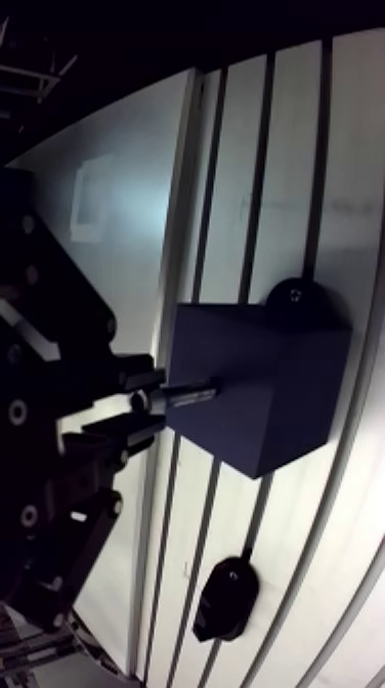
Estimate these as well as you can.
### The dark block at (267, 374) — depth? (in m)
0.173

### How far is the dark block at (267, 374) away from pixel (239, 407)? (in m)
0.025

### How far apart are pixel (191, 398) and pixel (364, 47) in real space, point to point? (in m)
0.239

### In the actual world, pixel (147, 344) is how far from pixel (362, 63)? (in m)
0.280

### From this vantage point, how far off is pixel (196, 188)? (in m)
0.309

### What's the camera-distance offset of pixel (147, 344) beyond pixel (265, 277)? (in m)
0.086

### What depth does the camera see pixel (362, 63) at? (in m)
0.187

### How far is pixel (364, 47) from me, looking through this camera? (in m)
0.184

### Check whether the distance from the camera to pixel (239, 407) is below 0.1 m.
no

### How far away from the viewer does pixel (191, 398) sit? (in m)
0.185

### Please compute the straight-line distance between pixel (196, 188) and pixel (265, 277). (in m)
0.106

